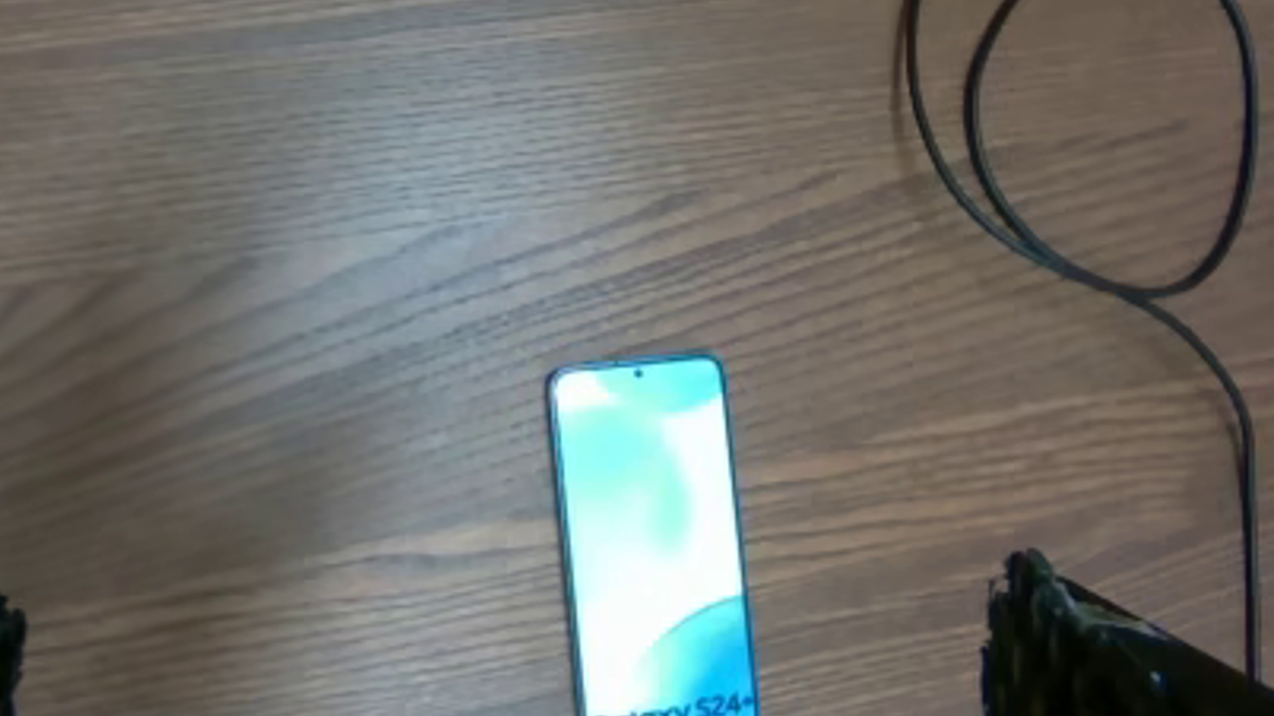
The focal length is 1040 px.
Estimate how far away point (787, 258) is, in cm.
45.4
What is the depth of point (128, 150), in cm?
39.9
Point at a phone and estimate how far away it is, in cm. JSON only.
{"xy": [638, 410], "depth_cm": 42.4}
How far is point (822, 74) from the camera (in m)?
0.465
